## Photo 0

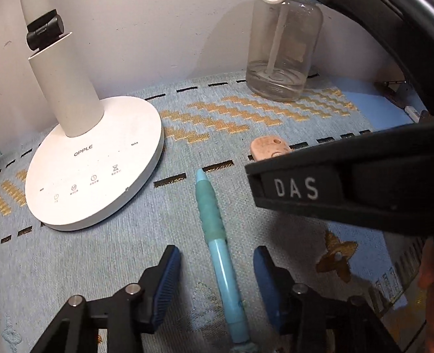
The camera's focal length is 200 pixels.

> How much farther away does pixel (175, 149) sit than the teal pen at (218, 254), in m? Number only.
0.058
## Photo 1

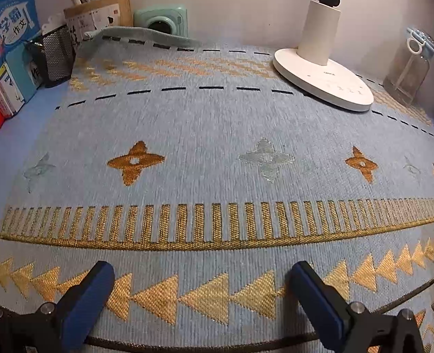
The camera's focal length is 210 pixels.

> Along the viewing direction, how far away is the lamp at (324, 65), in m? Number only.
0.261
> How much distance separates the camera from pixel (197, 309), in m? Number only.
0.094
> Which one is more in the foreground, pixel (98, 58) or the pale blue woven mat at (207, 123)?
pale blue woven mat at (207, 123)
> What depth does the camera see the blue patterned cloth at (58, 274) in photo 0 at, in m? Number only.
0.104
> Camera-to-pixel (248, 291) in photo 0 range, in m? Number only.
0.108
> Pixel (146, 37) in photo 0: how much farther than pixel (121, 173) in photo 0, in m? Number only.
0.042
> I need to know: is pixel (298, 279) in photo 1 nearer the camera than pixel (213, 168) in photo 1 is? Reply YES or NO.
YES
